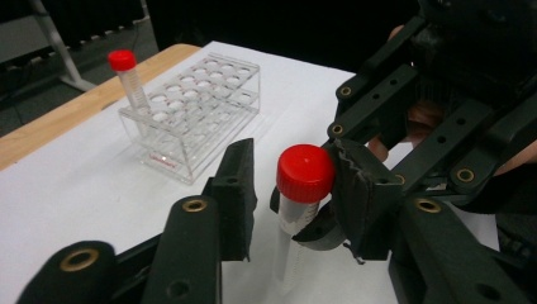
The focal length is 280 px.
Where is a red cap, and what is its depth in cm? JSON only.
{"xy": [307, 172], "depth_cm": 9.7}
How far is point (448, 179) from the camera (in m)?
0.10
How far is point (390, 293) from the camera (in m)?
0.22
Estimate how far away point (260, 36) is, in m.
1.16
